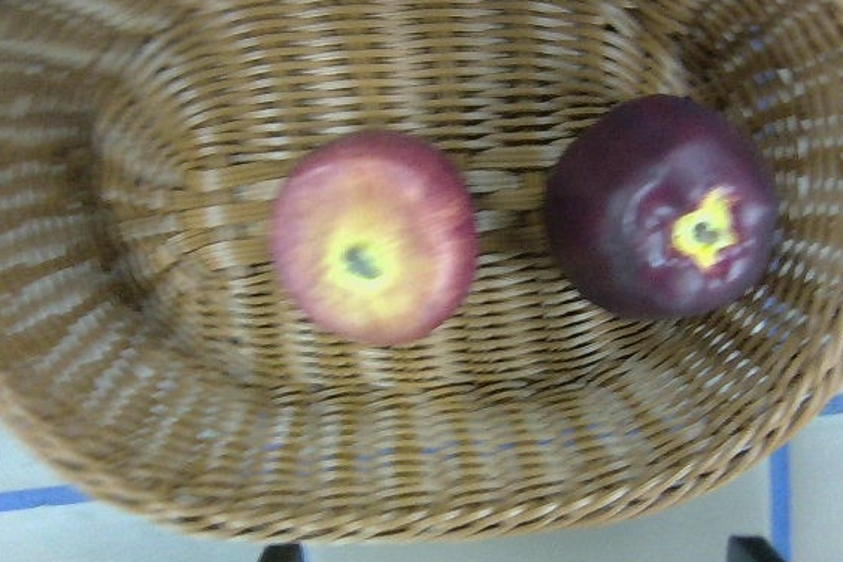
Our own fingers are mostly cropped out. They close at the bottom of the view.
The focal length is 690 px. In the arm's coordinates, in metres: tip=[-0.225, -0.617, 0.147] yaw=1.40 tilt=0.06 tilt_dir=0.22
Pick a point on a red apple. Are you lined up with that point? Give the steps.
Red apple: at (372, 222)
Spot straight below the gripper: (480, 382)
Offset right in the picture ≈ -0.036 m
Offset up in the picture ≈ 0.074 m
Picture right, in the arm's axes = (cos(yaw), sin(yaw)) = (cos(1.40), sin(1.40)) = (0.170, 0.985)
Picture up, in the arm's axes = (-sin(yaw), cos(yaw)) = (-0.985, 0.170)
Move = offset right × picture right + offset up × picture up = -0.036 × (0.170, 0.985) + 0.074 × (-0.985, 0.170) = (-0.079, -0.023) m
Target = tip + move = (-0.225, -0.617) + (-0.079, -0.023) = (-0.304, -0.640) m
Distance to move = √((-0.079)² + (-0.023)²) = 0.082 m
Lined up (within 0.02 m)? 0.082 ≥ 0.02, so no
